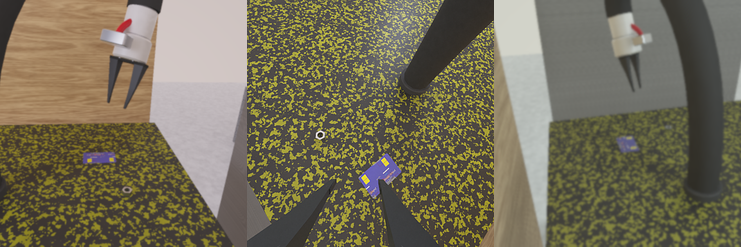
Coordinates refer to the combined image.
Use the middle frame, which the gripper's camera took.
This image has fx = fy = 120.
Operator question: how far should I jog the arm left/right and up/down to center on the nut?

The move is 103 mm to the left and 35 mm up.

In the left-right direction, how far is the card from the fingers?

Roughly 36 mm to the right for the card.

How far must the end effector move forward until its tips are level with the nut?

The nut: 163 mm.

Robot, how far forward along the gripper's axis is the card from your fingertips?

The card is 156 mm ahead.

